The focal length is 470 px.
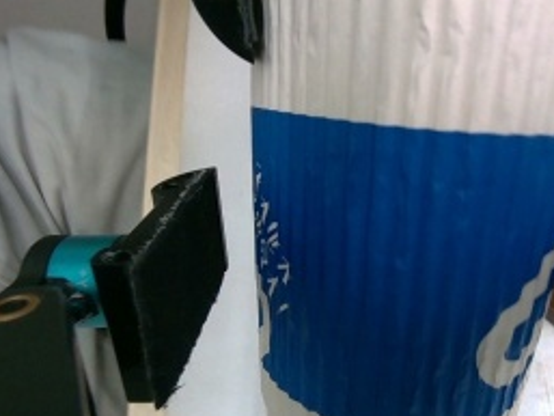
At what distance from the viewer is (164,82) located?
24.3cm

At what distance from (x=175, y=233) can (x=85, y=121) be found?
0.902 ft

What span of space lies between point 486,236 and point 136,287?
0.169ft

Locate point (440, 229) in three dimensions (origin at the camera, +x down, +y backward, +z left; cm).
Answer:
(0.3, -6.0, -2.2)

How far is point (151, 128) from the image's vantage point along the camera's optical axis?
0.23 meters

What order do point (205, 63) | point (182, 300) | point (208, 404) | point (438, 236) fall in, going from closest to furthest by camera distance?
1. point (438, 236)
2. point (182, 300)
3. point (208, 404)
4. point (205, 63)

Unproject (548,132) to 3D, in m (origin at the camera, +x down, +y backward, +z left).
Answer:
(-0.010, -0.055, -0.034)

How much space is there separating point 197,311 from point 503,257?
60 millimetres

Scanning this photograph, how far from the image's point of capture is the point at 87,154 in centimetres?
33.1

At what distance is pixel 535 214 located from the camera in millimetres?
60

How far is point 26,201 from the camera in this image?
1.053 feet

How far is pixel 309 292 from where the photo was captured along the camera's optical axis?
0.07 metres

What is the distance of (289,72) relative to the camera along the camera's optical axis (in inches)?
3.03

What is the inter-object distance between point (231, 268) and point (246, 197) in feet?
0.11

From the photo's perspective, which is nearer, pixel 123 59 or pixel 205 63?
pixel 205 63

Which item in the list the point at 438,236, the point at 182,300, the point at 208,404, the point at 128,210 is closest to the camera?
the point at 438,236

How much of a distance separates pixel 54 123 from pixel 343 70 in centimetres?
30.1

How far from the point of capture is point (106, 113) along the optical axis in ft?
1.10

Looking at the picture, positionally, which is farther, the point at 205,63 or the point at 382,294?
the point at 205,63

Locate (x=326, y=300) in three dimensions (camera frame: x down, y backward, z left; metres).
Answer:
(0.014, -0.069, -0.007)

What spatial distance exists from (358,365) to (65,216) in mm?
298

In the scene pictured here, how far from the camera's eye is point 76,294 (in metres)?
0.08

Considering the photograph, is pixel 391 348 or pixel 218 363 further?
pixel 218 363
